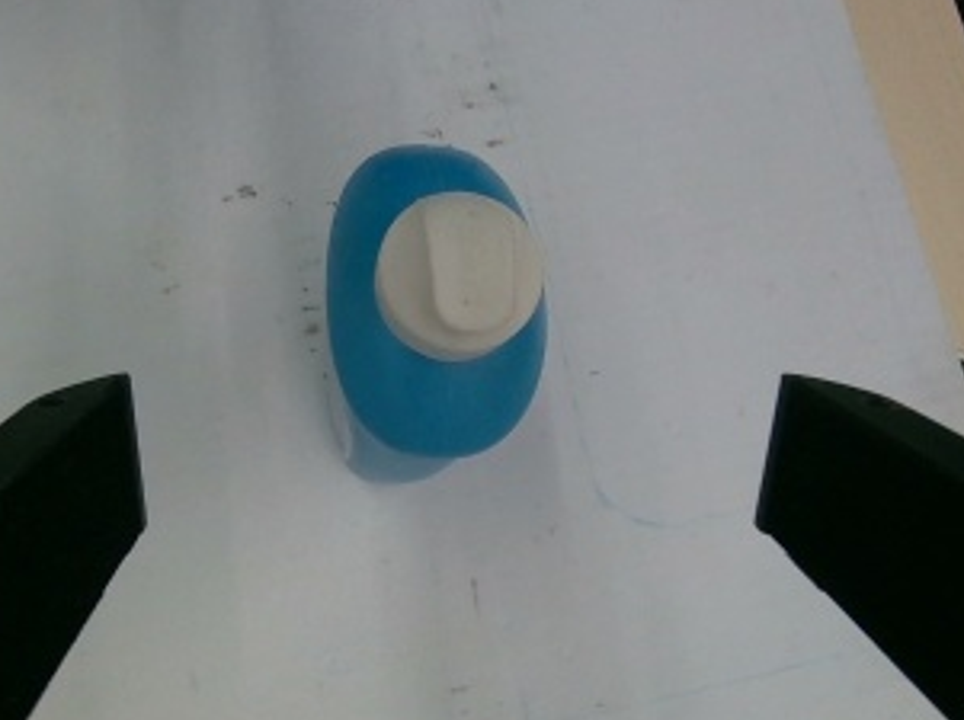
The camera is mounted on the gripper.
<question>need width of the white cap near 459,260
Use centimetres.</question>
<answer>3.1 centimetres</answer>
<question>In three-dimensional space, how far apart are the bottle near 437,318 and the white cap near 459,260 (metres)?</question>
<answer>0.011 metres</answer>
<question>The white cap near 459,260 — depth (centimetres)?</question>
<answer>12.5 centimetres</answer>
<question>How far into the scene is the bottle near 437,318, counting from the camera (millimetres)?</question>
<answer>126 millimetres</answer>
